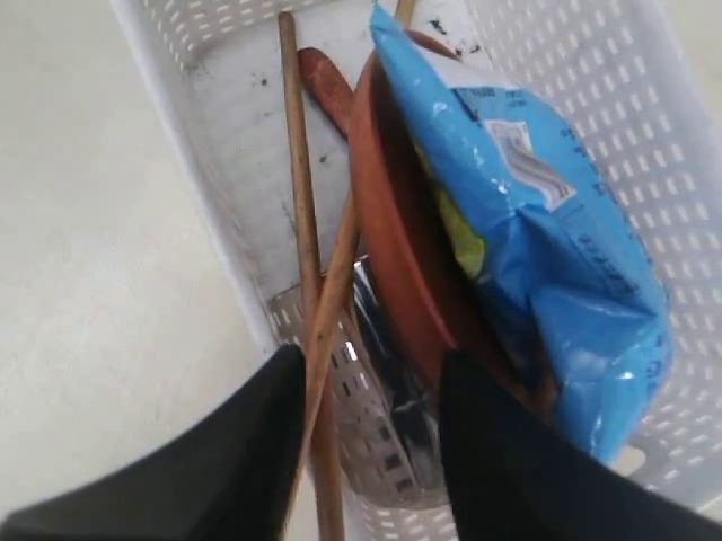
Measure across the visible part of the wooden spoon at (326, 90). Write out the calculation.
Actual size: about 1.6 cm
Opposite edges: (313, 101), (344, 78)
Size in pixels = sqrt((344 - 313)^2 + (101 - 78)^2) = 39 px
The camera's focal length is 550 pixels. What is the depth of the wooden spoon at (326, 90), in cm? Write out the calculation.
Distance = focal length * actual size / size in pixels = 550 * 1.6 / 39 = 22.6 cm
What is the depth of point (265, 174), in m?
0.229
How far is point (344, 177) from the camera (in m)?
0.231
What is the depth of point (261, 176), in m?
0.228
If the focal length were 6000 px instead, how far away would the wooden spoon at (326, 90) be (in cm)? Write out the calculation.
Distance = focal length * actual size / size in pixels = 6000 * 1.6 / 39 = 246.2 cm
